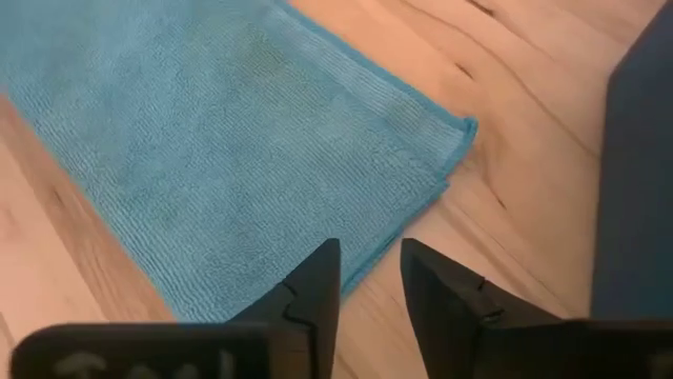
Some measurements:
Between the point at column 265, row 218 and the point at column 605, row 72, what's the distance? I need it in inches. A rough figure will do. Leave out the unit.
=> 7
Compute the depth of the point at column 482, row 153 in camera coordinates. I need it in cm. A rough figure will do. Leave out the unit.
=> 16
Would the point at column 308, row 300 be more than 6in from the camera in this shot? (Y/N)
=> N
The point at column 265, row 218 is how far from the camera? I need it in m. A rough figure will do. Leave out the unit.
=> 0.17
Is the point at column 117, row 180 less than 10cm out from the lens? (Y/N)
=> N
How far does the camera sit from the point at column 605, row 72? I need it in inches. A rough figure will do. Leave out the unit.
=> 7
